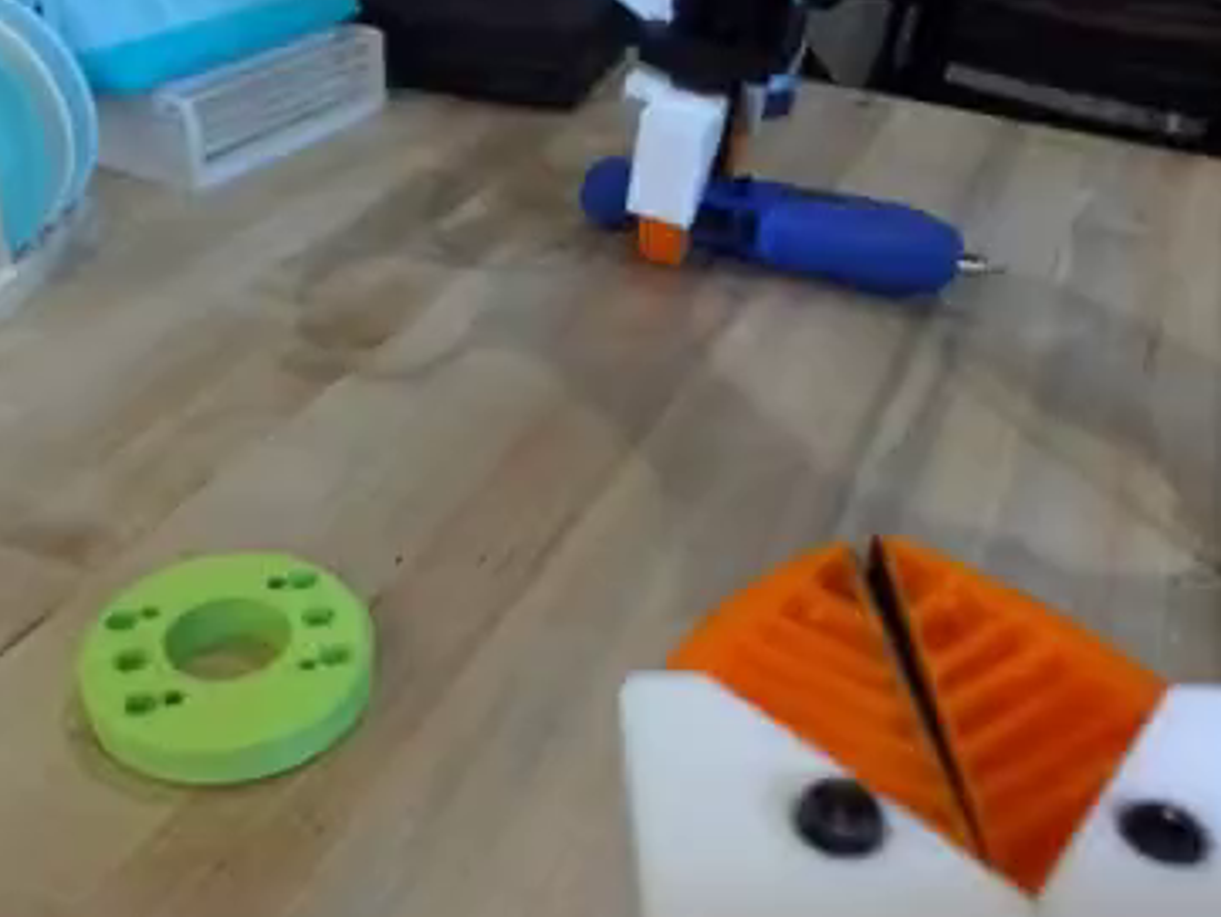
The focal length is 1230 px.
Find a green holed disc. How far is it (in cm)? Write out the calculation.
Position in the image: (228, 647)
Edges: (79, 669), (370, 669)
Size in the image = 370 − 79 = 291 px
Actual size ≈ 8.8 cm
Depth = focal length × actual size / size in the image = 1230 × 8.8 / 291 = 37.2 cm
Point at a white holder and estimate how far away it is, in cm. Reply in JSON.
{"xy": [1, 275], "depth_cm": 58.8}
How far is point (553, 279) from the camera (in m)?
0.654
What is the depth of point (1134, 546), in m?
0.493
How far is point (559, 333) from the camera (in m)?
0.606
